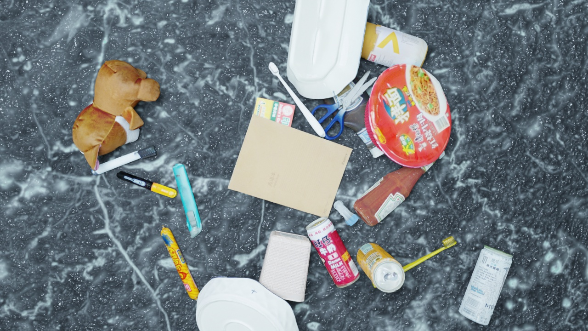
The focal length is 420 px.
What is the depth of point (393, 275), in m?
0.845
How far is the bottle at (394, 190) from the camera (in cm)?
82.5
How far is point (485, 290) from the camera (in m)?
0.807
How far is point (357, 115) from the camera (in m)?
0.804
